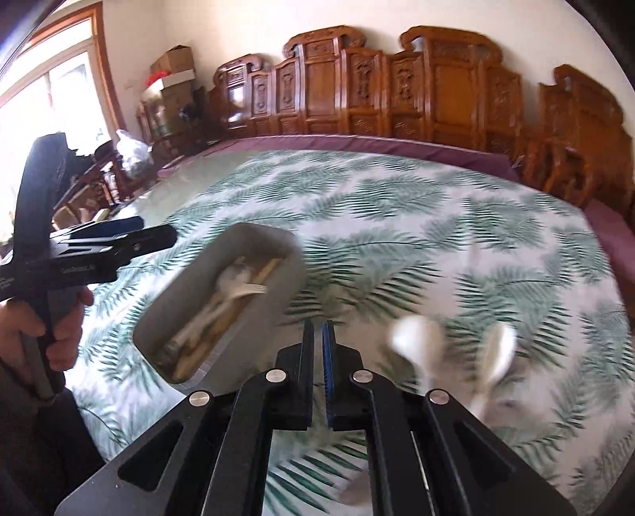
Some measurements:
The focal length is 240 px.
Determine whether the surface at (x=330, y=256) or the surface at (x=164, y=310) is closer to the camera.
the surface at (x=164, y=310)
distance from camera to the surface at (x=389, y=100)?
95.9 cm
what depth is the surface at (x=453, y=204) at
37.6 cm
Give me the range from the camera to the surface at (x=409, y=95).
89.8 cm
If I drew a straight line from the surface at (x=332, y=70) to the surface at (x=409, y=95), how long would it be?
44.5 cm
Please tell me the depth of the surface at (x=332, y=70) as seen from the camera.
100.5 cm
What is the Euclidean distance between the surface at (x=453, y=204) and the surface at (x=164, y=310)?
46.9 cm
